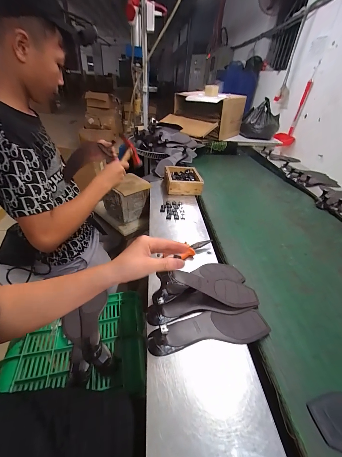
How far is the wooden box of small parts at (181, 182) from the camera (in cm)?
96.0
